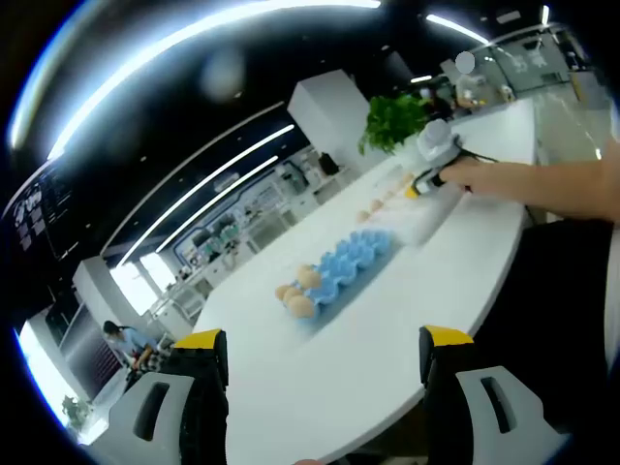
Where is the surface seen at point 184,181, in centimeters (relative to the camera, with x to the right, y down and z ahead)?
(-302.5, -119.2, 377.1)

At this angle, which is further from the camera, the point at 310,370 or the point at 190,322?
the point at 190,322

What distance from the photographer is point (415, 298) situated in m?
0.246

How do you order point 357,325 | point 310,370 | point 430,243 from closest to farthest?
point 310,370 < point 357,325 < point 430,243

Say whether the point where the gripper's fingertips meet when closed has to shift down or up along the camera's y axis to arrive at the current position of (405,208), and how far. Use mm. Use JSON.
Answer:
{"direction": "up", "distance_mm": 108}

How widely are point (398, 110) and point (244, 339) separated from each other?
957mm

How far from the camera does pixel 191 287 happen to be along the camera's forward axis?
8.327 ft

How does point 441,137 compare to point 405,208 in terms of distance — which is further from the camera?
point 405,208

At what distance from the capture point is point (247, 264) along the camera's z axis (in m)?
1.108

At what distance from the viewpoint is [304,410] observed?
179 millimetres

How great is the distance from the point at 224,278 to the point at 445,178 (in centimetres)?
289.7

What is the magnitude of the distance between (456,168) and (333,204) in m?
0.832

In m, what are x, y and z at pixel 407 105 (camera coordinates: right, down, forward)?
(0.379, -0.562, 0.703)

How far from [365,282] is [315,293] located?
0.090 metres

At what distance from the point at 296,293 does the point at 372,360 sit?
0.630ft

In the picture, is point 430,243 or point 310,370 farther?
point 430,243

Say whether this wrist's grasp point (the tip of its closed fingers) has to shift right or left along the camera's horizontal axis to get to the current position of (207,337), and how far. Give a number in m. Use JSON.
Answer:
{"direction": "left", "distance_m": 0.057}

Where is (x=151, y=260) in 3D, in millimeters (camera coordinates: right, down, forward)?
(-4328, 646, 3955)

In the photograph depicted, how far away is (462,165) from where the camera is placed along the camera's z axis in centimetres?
27.5

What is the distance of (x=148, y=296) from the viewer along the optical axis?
143.69 inches

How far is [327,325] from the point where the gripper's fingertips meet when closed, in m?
0.207

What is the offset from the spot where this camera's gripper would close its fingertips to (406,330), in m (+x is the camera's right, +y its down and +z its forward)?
(0.106, 0.064, 0.087)

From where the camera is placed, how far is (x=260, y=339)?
377 mm

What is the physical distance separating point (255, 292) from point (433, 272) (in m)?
0.557

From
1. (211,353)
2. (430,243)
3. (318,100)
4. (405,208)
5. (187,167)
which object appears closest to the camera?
(211,353)

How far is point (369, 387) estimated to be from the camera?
0.559ft

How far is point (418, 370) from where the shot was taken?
15.5cm
